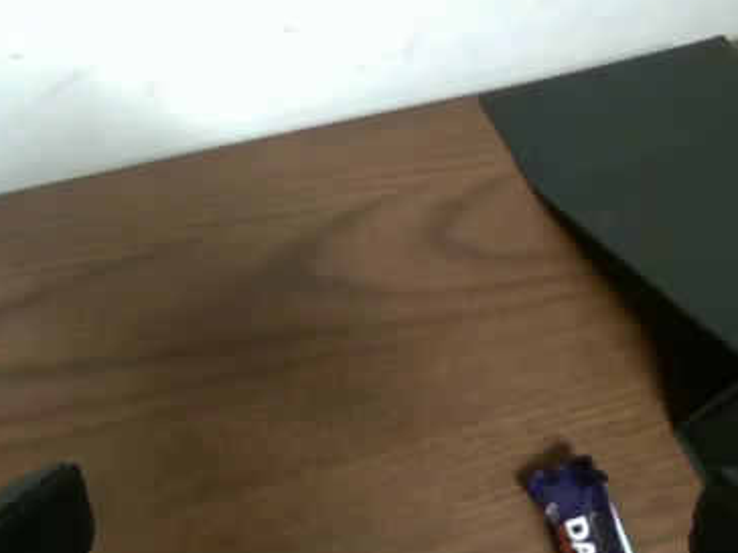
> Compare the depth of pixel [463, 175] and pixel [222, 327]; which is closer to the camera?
Pixel [222, 327]
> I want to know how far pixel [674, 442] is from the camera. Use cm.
32.7 centimetres
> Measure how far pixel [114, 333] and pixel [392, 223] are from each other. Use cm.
16.5 centimetres
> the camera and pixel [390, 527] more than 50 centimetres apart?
Nope
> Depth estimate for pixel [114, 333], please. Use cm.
35.2 centimetres
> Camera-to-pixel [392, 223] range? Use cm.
39.0 centimetres
